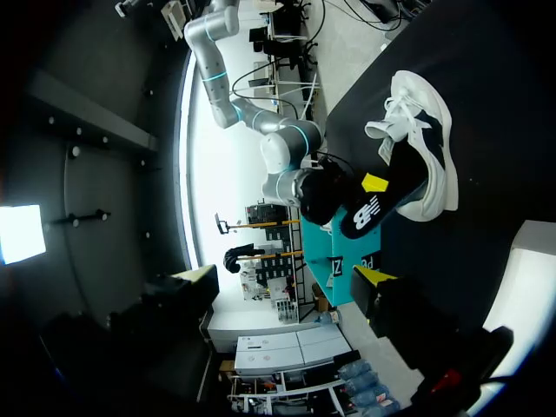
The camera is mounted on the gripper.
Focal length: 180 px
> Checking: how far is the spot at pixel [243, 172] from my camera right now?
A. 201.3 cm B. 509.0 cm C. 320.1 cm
C. 320.1 cm
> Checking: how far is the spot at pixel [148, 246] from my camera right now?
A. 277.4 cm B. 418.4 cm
A. 277.4 cm
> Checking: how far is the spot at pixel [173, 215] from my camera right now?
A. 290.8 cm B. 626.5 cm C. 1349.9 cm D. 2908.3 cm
A. 290.8 cm
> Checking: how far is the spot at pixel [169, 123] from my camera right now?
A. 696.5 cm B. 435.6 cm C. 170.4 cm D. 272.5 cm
D. 272.5 cm
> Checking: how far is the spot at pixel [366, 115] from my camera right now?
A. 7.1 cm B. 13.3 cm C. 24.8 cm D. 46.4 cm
D. 46.4 cm
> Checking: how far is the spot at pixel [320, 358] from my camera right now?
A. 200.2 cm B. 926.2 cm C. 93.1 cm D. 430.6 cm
A. 200.2 cm
